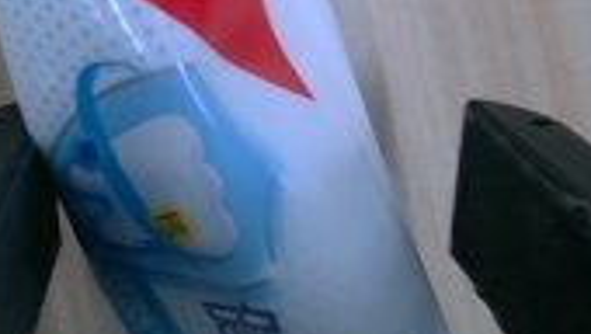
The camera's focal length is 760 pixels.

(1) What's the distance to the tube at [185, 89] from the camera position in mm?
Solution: 80
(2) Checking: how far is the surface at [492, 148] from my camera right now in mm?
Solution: 92
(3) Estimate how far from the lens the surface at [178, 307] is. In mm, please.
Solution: 92
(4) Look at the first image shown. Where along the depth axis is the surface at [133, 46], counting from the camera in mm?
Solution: 79
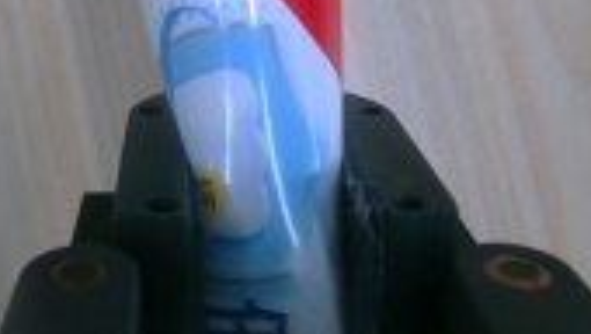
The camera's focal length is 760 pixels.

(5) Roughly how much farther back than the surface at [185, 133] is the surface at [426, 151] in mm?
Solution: 72
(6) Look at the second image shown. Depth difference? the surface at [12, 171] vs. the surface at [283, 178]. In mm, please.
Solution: 53
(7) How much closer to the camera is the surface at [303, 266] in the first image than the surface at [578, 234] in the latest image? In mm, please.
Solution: 81
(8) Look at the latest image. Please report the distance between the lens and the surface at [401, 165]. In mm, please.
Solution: 89
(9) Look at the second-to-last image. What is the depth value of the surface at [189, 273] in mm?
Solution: 89
